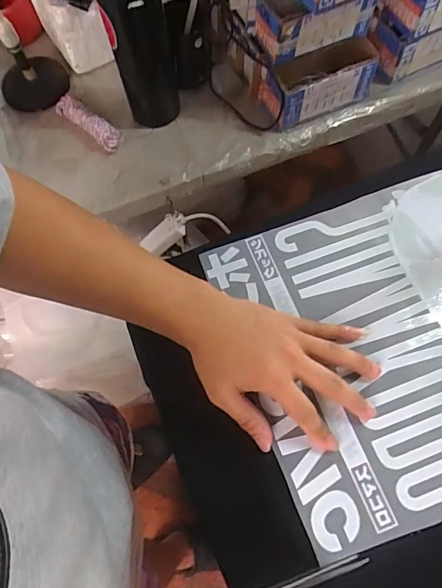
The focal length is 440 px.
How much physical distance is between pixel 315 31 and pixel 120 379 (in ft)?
2.149

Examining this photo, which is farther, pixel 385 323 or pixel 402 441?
pixel 385 323

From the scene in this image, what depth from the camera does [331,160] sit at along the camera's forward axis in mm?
748

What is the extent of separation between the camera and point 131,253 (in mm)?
342

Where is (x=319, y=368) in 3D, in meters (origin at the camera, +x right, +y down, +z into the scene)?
(0.082, 0.063, 0.366)

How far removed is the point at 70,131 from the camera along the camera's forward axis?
70.2 cm

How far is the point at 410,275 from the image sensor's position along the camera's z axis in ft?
1.433

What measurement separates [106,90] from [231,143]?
25.6 cm

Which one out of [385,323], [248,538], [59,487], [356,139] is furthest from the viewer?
[356,139]

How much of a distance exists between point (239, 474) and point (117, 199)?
16.61 inches

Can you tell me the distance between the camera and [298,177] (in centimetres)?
76.8

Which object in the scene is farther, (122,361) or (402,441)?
(122,361)

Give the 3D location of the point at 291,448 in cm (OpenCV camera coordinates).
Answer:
(6.1, 13.4, 37.8)

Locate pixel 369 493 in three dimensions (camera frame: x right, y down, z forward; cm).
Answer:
(12.4, 16.7, 36.3)

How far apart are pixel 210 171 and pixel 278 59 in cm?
18.1

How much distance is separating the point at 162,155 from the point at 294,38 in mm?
244

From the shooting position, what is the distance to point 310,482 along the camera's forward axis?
365 mm

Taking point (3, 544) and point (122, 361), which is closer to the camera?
point (3, 544)

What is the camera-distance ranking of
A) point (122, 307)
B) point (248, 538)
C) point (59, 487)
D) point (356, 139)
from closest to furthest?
point (59, 487) → point (122, 307) → point (248, 538) → point (356, 139)

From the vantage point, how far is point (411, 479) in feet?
1.200

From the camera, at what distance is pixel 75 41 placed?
2.285 feet

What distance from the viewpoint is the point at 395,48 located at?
0.676 meters

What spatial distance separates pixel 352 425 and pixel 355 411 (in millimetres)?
14
